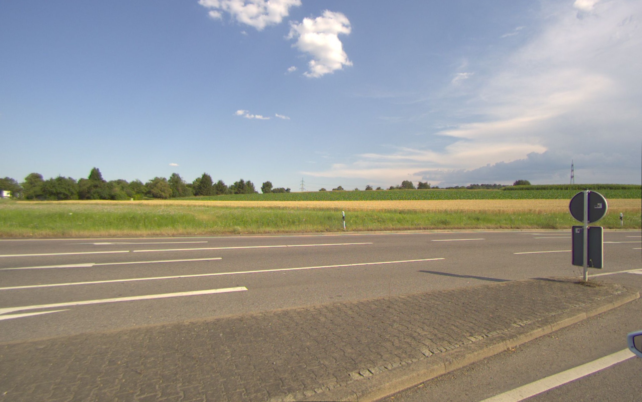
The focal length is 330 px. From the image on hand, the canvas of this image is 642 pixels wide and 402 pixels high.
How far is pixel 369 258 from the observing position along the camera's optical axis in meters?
9.05

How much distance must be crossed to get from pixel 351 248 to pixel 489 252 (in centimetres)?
438

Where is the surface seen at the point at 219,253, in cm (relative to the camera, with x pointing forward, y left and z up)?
(955, 302, -139)

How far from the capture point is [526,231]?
17896mm

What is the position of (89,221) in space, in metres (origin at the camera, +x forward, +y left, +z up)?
(15.57, 11.06, -0.82)

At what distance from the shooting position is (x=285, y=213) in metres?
20.2

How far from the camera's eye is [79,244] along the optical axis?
10986 mm

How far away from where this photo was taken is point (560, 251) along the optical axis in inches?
434

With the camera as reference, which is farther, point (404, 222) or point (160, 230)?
point (404, 222)

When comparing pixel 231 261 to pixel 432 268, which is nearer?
pixel 432 268

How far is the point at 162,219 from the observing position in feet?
56.1

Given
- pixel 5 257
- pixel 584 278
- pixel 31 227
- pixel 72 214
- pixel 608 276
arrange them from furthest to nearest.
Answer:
1. pixel 72 214
2. pixel 31 227
3. pixel 5 257
4. pixel 608 276
5. pixel 584 278

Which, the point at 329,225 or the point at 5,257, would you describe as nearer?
the point at 5,257

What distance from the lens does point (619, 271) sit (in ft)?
25.3

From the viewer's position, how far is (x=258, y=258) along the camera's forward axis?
28.7 ft

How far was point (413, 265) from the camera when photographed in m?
8.20

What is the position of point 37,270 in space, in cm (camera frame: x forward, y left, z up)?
(694, 603, -135)

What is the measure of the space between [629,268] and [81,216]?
847 inches

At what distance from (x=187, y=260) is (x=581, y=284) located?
846 cm

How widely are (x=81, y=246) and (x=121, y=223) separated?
5.55 m

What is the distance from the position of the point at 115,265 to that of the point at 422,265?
7399mm

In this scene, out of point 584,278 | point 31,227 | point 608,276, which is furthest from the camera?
point 31,227

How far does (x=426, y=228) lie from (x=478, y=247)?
7149 mm
